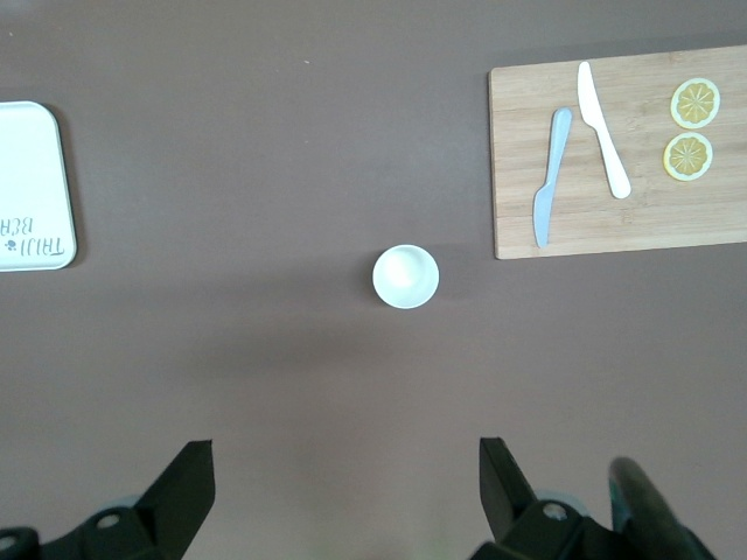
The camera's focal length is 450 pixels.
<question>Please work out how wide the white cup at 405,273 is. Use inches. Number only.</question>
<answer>3.1</answer>
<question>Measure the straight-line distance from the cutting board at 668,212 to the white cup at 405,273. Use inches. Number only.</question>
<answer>13.7</answer>
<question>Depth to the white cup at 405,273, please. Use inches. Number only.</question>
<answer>22.6</answer>
